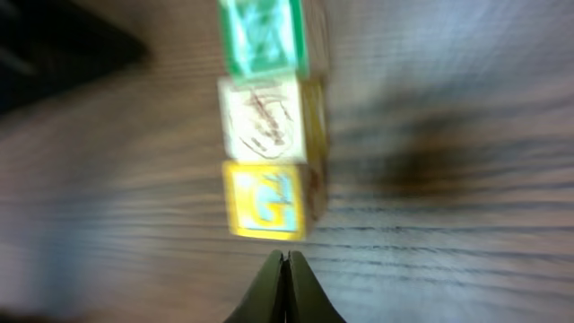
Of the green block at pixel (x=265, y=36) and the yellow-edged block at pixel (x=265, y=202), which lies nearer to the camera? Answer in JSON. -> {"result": "green block"}
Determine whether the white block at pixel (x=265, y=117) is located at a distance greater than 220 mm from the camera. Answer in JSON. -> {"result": false}
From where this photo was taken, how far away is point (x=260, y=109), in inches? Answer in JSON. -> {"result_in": 4.4}
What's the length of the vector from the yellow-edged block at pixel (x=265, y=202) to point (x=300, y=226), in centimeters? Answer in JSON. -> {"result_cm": 1.8}
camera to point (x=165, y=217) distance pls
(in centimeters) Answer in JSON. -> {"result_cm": 18.2}
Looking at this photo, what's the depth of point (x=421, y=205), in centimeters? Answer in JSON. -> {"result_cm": 12.1}
